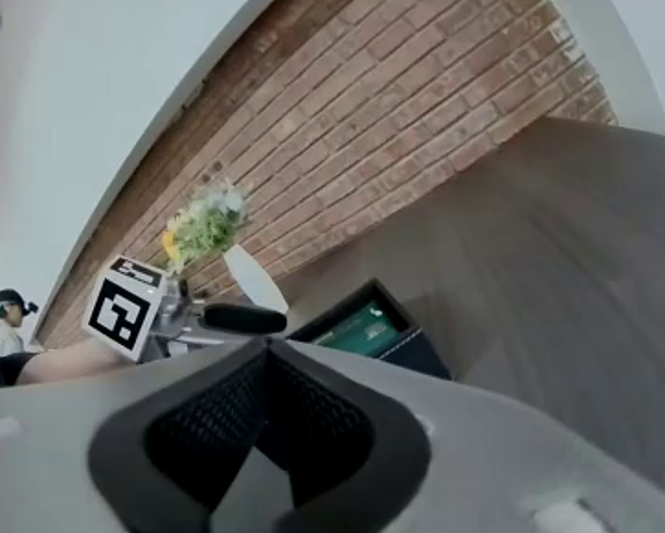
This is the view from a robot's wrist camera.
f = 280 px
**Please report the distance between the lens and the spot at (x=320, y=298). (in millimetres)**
Approximately 631 millimetres.

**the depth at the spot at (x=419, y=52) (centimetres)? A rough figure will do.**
Approximately 54 centimetres.

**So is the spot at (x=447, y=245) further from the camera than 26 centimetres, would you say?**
Yes.

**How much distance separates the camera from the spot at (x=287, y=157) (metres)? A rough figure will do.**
Approximately 0.74 metres.

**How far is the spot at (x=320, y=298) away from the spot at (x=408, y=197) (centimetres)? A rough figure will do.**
Approximately 35 centimetres.

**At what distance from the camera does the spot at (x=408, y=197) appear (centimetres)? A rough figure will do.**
Approximately 73 centimetres.

